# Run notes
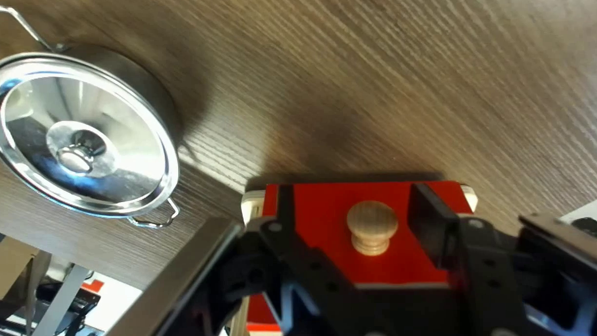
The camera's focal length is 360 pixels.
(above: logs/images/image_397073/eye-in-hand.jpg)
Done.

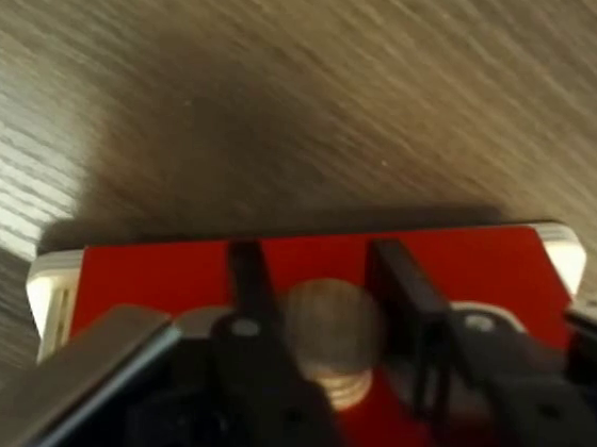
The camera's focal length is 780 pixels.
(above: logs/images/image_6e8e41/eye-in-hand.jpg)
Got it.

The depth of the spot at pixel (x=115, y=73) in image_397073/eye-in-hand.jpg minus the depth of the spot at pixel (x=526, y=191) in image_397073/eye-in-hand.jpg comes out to -6.0 cm.
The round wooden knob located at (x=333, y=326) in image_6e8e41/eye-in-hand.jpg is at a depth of 17.2 cm.
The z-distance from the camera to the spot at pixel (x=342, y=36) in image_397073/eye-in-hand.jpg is 17.3 cm.
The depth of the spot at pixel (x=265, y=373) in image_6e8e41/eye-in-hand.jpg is 11.2 cm.
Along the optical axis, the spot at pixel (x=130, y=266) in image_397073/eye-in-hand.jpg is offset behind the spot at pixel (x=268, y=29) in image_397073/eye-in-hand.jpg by 13.5 cm.
